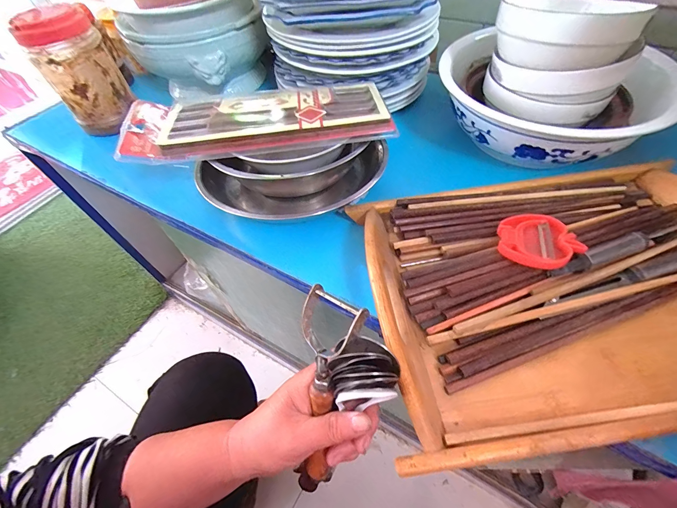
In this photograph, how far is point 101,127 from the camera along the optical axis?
51.2cm

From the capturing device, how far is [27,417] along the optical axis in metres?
0.890

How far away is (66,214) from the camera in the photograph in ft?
4.539

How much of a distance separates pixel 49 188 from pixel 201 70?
4.554 feet

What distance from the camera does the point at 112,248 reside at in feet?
3.953

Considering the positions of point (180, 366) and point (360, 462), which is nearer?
point (180, 366)

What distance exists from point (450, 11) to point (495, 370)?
593mm

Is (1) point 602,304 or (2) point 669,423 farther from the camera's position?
(1) point 602,304

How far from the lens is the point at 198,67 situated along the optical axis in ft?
1.556

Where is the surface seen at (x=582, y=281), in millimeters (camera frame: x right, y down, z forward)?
(210, 23, 268)

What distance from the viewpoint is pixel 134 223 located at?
2.645 feet

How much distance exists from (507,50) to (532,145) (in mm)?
112

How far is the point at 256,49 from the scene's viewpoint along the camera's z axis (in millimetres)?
522

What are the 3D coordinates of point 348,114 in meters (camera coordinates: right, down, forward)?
(0.011, -0.157, 0.353)

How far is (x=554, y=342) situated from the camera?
258 mm

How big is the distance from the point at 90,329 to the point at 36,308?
0.277m

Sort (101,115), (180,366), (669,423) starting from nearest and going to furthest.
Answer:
1. (669,423)
2. (180,366)
3. (101,115)

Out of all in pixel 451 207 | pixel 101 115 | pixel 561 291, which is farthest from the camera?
pixel 101 115

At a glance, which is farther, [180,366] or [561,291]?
[180,366]

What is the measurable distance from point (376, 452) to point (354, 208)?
67.8 cm

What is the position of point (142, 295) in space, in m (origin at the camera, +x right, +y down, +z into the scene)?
(-0.680, 0.142, 1.080)

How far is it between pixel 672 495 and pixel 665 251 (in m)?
0.196

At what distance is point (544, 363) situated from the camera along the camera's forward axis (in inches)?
9.93
